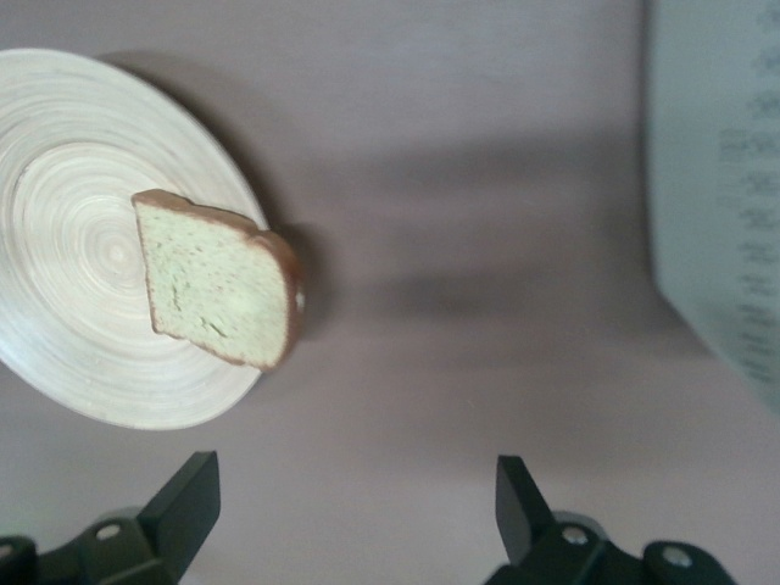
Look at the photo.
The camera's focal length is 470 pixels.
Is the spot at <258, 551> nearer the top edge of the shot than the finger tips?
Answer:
No.
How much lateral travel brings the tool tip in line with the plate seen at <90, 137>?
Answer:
I'd say 0.21 m to the left.
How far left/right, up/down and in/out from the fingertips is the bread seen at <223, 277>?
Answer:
Roughly 0.11 m to the left, 0.05 m up and 0.17 m forward.
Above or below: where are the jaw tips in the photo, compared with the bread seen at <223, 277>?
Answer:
The jaw tips appear below the bread seen at <223, 277> in the photo.
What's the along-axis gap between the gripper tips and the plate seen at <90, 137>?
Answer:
Roughly 0.20 m ahead of the tips.
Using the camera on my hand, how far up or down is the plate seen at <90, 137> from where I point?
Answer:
You need 0.15 m up.
